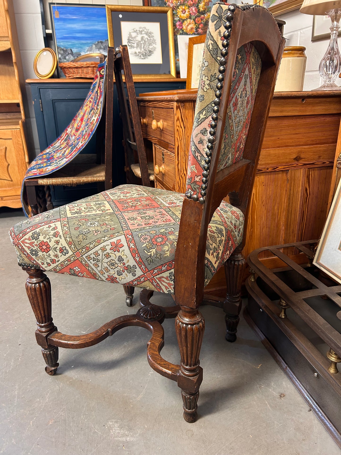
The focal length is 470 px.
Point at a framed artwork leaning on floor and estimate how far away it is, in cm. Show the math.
Pixel: (144, 38)
Endpoints: (119, 5), (171, 77)
Size in pixels = sqrt((171 - 119)**2 + (77 - 5)**2) = 89 px
Actual size ~ 57.1 cm
Distance = focal length * actual size / size in pixels = 470 * 57.1 / 89 = 301.5 cm
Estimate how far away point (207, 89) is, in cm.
100.0
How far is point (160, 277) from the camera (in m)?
1.22
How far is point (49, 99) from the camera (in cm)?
279.5
